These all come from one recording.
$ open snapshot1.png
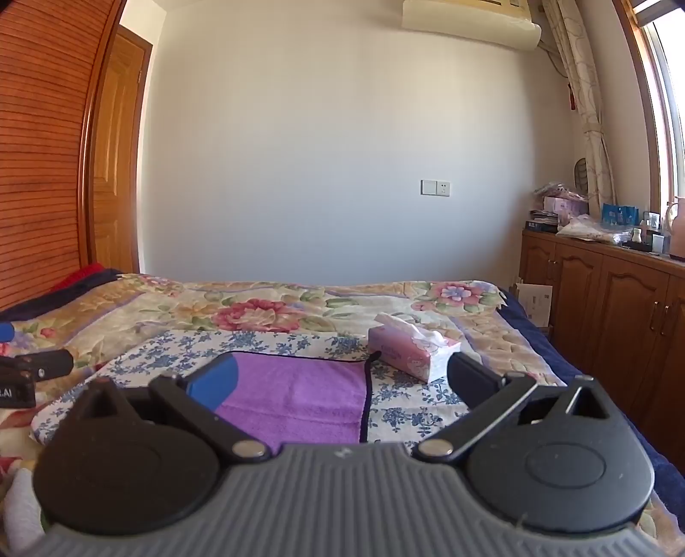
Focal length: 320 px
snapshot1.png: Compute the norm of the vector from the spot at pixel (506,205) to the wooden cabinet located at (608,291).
approximately 3 feet
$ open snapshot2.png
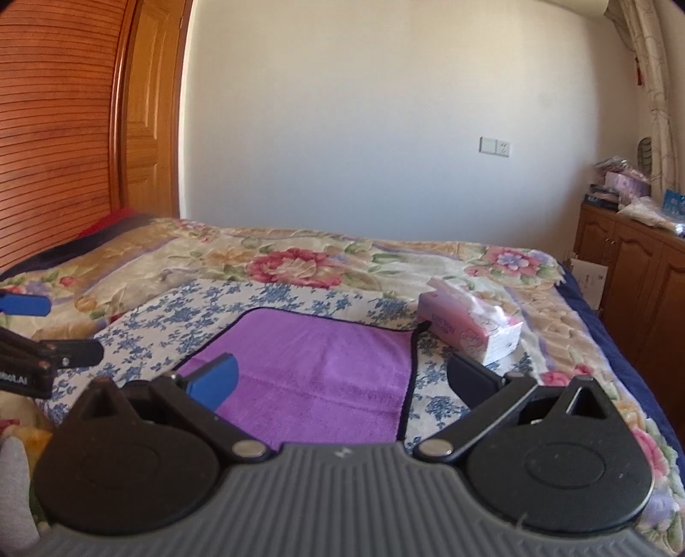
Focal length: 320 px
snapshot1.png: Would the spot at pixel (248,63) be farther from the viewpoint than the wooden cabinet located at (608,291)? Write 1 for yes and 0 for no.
1
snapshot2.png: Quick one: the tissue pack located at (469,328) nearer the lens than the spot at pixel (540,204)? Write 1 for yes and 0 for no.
1
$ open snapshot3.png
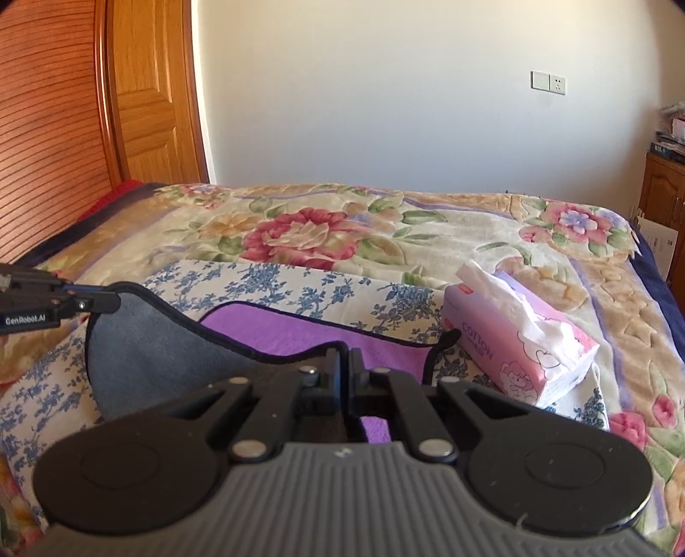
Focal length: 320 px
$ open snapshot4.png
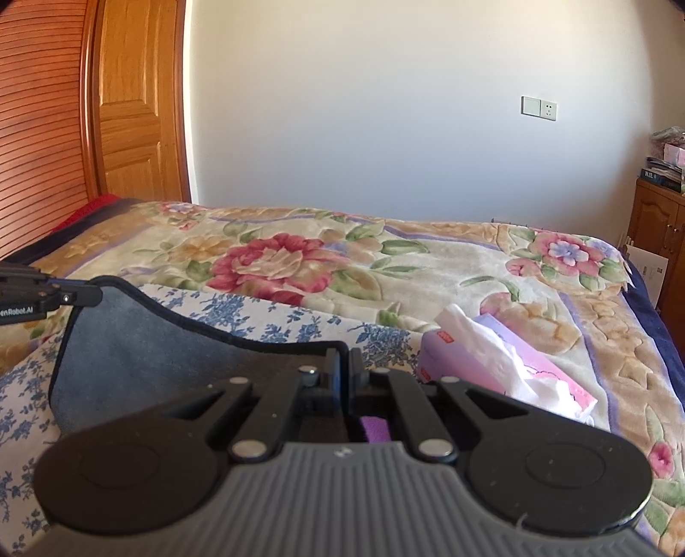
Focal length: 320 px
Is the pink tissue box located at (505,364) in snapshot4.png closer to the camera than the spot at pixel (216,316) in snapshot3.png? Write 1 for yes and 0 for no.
1
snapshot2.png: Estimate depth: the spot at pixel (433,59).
approximately 4 feet
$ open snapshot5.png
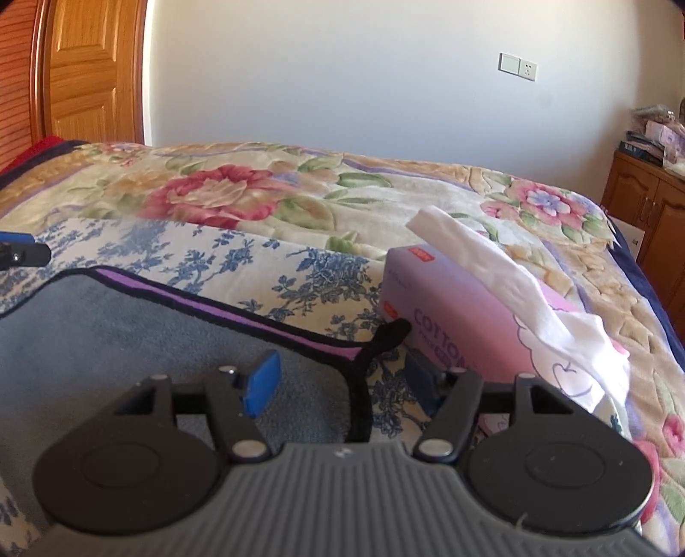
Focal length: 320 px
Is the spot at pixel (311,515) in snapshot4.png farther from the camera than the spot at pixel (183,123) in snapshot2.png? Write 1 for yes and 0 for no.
0
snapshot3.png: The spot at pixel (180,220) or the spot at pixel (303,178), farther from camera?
the spot at pixel (303,178)
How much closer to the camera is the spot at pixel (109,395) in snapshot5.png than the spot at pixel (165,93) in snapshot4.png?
4 feet
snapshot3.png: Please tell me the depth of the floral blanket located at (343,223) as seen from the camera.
approximately 2 feet
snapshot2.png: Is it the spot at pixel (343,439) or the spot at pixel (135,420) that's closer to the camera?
the spot at pixel (135,420)
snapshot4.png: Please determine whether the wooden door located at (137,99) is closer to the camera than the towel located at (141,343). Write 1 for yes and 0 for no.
0
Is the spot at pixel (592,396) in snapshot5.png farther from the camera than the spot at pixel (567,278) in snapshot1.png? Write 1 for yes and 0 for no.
0
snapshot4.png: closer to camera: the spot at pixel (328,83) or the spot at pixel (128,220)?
the spot at pixel (128,220)
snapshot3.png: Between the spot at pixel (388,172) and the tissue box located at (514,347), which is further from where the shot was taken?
the spot at pixel (388,172)
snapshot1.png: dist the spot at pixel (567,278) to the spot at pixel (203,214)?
approximately 7 feet
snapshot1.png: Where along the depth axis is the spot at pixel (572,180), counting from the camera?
approximately 5 feet
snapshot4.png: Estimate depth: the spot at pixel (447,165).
approximately 4 feet
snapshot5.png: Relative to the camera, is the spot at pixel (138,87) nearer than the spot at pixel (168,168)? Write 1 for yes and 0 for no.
0
